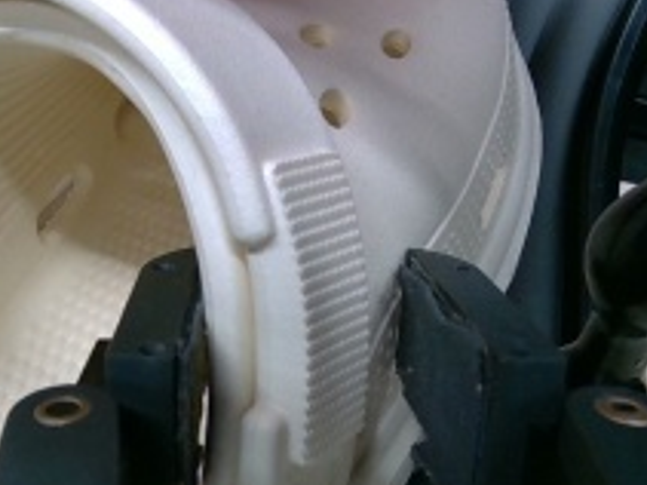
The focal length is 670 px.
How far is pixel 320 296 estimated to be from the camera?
0.277ft

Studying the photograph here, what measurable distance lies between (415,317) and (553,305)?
0.10m

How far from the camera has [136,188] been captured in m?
0.17

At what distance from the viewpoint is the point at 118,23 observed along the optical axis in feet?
0.26

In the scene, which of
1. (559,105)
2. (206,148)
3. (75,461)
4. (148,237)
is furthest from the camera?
(559,105)

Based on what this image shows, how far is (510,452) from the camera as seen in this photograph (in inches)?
2.96

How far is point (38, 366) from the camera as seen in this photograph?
0.518ft

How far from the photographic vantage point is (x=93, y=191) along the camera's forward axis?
169 millimetres

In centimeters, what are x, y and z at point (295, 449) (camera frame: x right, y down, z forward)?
(-0.4, 2.7, 8.6)

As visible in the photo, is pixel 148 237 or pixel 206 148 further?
pixel 148 237

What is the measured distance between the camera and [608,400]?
0.07m

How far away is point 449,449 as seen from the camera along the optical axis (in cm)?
8.3

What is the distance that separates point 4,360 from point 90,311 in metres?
0.02

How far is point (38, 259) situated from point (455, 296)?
4.44 inches

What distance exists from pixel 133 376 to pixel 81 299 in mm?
103

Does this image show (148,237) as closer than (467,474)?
No

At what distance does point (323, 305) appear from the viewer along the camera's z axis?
85mm

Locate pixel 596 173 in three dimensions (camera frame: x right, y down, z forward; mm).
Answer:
(72, -18, 187)

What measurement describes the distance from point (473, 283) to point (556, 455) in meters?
0.03

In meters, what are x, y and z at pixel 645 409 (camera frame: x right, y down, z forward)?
(0.033, 0.017, 0.072)

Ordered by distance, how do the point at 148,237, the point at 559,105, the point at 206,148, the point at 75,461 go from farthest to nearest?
the point at 559,105, the point at 148,237, the point at 206,148, the point at 75,461

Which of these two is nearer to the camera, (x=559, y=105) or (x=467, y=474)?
(x=467, y=474)

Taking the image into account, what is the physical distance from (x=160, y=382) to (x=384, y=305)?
0.132 feet
